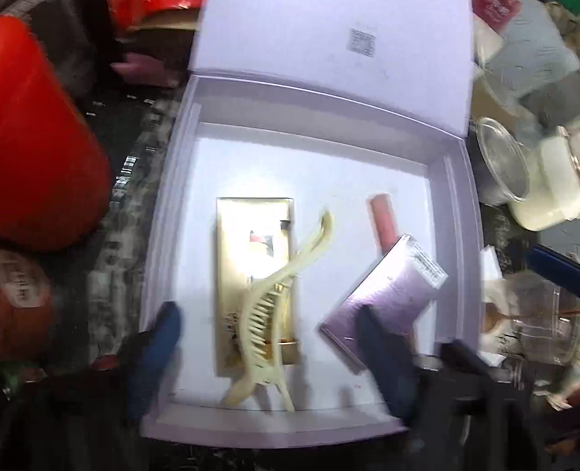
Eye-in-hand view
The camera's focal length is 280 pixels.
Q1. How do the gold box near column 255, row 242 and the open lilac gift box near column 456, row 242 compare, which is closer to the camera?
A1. the gold box

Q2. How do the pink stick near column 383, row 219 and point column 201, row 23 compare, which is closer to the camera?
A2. point column 201, row 23

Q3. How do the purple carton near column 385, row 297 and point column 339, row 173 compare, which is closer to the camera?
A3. the purple carton near column 385, row 297

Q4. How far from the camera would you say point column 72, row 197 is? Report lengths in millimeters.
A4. approx. 131 millimeters

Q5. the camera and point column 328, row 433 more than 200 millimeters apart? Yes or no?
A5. no

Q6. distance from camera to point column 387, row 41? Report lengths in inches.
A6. approx. 6 inches

